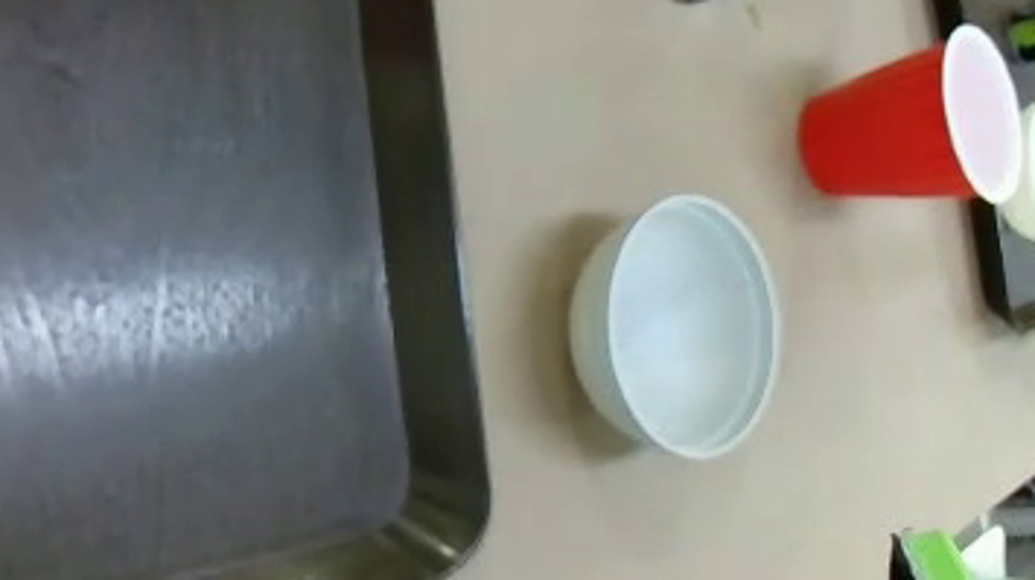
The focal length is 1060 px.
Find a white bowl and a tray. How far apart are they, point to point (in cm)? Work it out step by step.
White bowl: at (674, 324), depth ≈ 48.8 cm
Tray: at (45, 275), depth ≈ 30.4 cm
Gap across the image ≈ 21.9 cm
Depth gap = 48.8 - 30.4 = 18.4 cm
Straight-line distance = sqrt(gap across the image^2 + depth gap^2) = sqrt(21.9^2 + 18.4^2) = 28.6 cm
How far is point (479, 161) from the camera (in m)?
0.436
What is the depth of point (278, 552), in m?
0.344
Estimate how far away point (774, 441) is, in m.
0.548
